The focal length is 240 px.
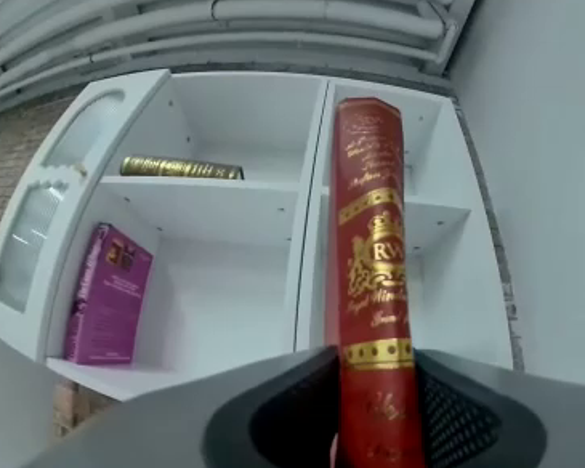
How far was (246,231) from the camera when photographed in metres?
0.521

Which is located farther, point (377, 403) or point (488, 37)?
point (488, 37)

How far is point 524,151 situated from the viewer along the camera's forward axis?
0.481 m

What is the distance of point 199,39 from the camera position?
100.6 centimetres

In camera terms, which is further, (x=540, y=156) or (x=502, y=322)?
(x=540, y=156)

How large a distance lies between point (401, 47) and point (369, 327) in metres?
1.227

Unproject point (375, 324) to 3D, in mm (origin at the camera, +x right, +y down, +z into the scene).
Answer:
(32, 38, 91)

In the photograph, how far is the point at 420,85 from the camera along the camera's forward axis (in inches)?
36.96

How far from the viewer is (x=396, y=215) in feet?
0.322

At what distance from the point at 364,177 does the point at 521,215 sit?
0.739m

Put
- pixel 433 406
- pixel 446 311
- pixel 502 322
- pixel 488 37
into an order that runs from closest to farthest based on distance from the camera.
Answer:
pixel 433 406
pixel 502 322
pixel 446 311
pixel 488 37

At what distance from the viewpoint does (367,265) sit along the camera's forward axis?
0.098 m

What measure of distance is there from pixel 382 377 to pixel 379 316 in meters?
0.026

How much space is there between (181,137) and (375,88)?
0.527 m

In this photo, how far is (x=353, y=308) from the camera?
3.89 inches

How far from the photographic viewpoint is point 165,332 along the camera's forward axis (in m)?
0.531

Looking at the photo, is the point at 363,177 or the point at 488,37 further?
the point at 488,37

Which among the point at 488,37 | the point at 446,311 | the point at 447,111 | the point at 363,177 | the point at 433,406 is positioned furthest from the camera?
the point at 488,37

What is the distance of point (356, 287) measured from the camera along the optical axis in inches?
3.91

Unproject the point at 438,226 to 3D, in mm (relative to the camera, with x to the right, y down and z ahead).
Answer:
(264, -13, 388)

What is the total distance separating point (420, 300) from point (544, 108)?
0.657 meters

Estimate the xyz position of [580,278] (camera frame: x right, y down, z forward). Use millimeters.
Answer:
(619, 106, 286)

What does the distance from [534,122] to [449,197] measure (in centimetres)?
45.0
